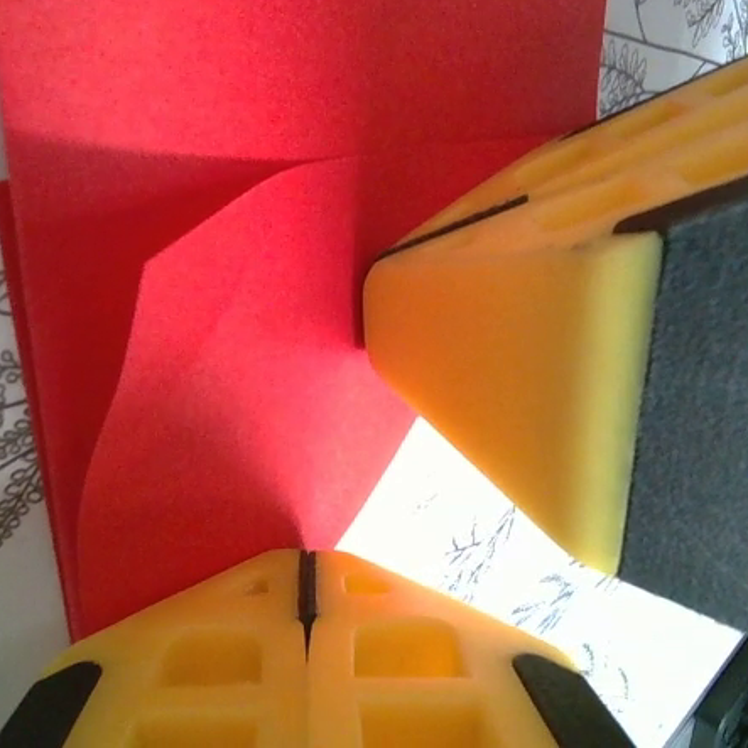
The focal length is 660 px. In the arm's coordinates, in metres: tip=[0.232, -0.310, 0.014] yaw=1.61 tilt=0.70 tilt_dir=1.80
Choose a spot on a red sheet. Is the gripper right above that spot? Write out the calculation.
Red sheet: at (176, 71)
Where the gripper would land: (296, 577)
Gap right in the image: about -0.015 m
Gap up in the image: about 0.067 m
Image right, in the arm's axes = (cos(yaw), sin(yaw)) = (cos(1.61), sin(1.61)) = (-0.039, 0.999)
Image up, in the arm's axes = (-sin(yaw), cos(yaw)) = (-0.999, -0.039)
Move = gap right * image right + gap up * image up = -0.015 * (-0.039, 0.999) + 0.067 * (-0.999, -0.039) = (-0.066, -0.018) m
New position = tip + move = (0.232, -0.310) + (-0.066, -0.018) = (0.166, -0.328) m
Distance to move = sqrt((-0.066)^2 + (-0.018)^2) = 0.068 m
Lined up (within 0.02 m)? 0.068 >= 0.02, so no
